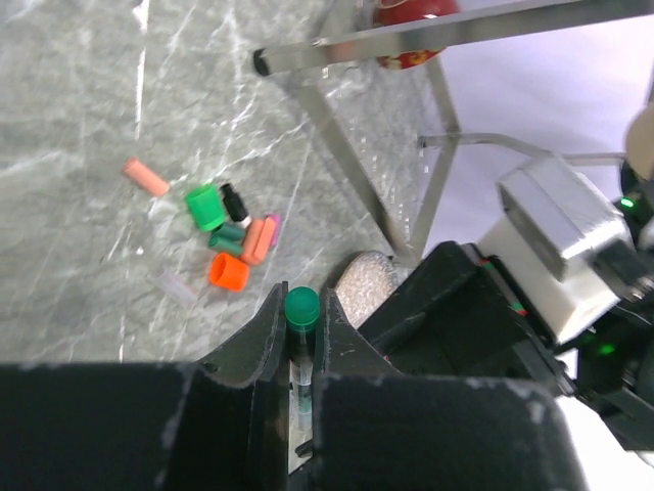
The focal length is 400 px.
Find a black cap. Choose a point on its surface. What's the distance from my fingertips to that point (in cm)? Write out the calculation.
Where the fingertips would meet: pixel (309, 295), depth ≈ 14.9 cm
Black cap: pixel (232, 202), depth ≈ 33.9 cm
Forward = object depth − fingertip depth = 33.9 − 14.9 = 19.0 cm
Right of the fingertips ≈ -7.3 cm
Down from the fingertips ≈ -5.7 cm
Straight-line distance = √(forward² + right² + down²) = √(19.0² + (-7.3)² + (-5.7)²) = 21.1 cm
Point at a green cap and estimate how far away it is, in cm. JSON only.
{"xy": [302, 302], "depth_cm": 12.1}
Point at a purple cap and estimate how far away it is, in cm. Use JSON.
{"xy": [273, 217], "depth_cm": 39.2}
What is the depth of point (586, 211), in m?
0.139
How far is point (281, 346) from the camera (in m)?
0.091
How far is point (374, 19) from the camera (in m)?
0.485
